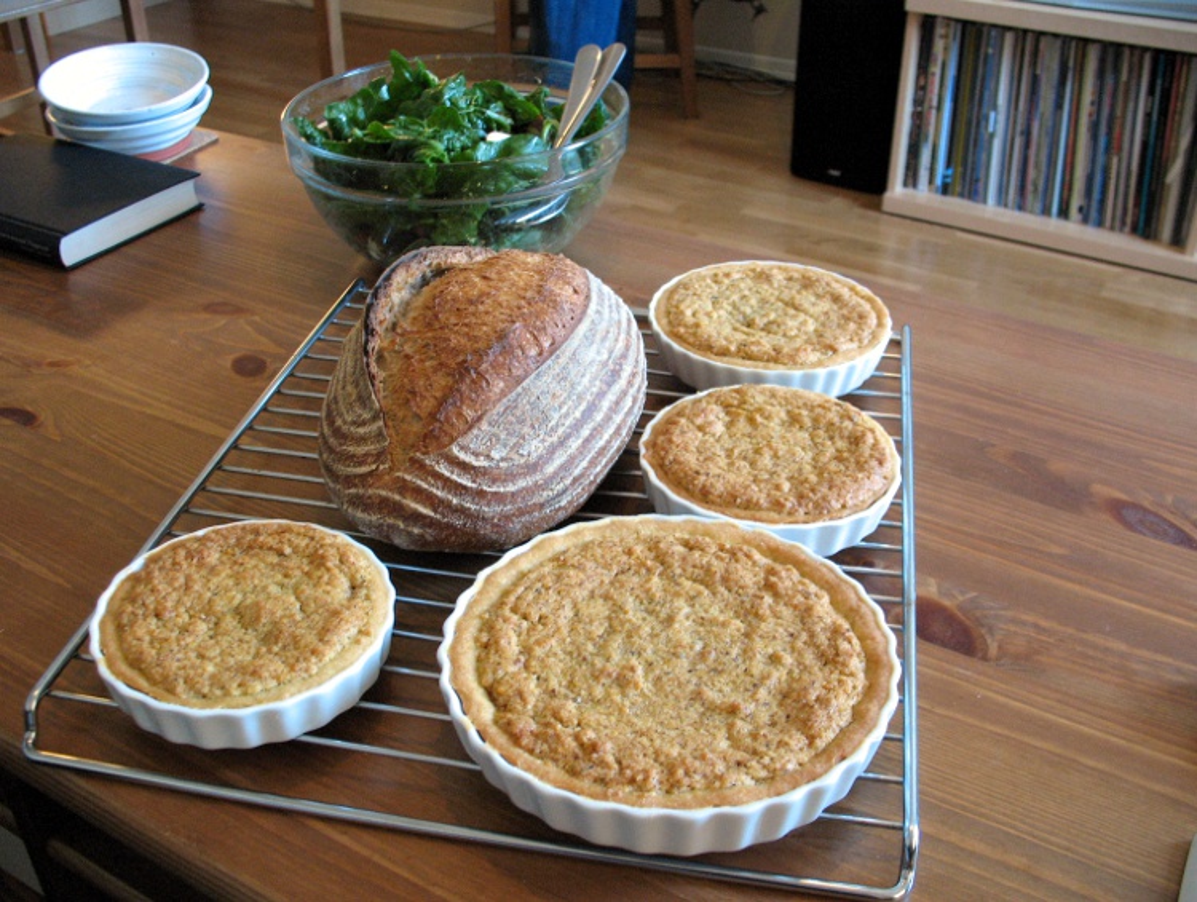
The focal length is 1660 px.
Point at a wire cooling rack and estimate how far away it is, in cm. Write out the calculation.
Position in the image: (407, 703)
Edge pixels: (82, 626), (912, 709)
Size in the image = √((912 - 82)² + (709 - 626)²) = 834 px
Real size ≈ 38.5 cm
Distance from the camera = focal length × real size / size in the image = 1660 × 38.5 / 834 = 76.6 cm
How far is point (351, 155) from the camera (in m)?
1.082
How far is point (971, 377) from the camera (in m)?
1.027
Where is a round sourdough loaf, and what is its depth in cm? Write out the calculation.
Position in the image: (479, 398)
Edge pixels: (339, 503), (616, 296)
Size in the image = √((616 - 339)² + (503 - 296)²) = 346 px
Real size ≈ 18.2 cm
Distance from the camera = focal length × real size / size in the image = 1660 × 18.2 / 346 = 87.3 cm
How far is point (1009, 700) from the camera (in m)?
0.796
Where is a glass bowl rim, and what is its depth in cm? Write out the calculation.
Position in the image: (462, 165)
Edge pixels: (280, 117), (628, 104)
Size in the image = √((628 - 280)² + (117 - 104)²) = 348 px
Real size ≈ 23.0 cm
Distance from the camera = focal length × real size / size in the image = 1660 × 23.0 / 348 = 109.7 cm
